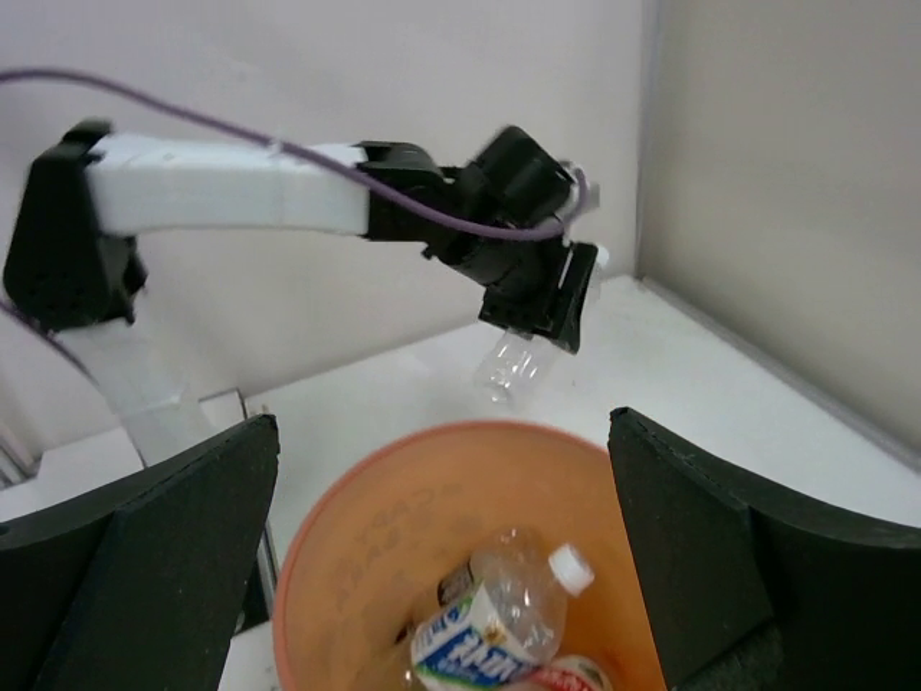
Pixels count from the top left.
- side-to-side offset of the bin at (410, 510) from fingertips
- 3.5 cm to the left
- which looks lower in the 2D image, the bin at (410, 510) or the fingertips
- the bin at (410, 510)
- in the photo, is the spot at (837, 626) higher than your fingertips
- no
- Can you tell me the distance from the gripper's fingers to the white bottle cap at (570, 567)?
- approximately 27.4 cm
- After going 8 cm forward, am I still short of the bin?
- yes
